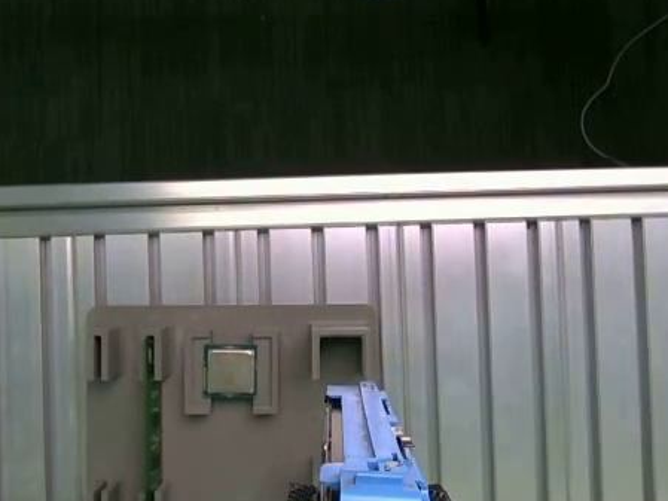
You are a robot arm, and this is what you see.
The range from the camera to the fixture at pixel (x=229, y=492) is 0.410 m.
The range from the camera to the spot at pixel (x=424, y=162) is 1.274 m.
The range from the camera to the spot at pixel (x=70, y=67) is 1.261 m.
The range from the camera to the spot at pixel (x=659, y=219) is 0.440 m.
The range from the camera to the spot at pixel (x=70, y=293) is 0.422 m.
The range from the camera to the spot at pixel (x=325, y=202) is 0.432 m.
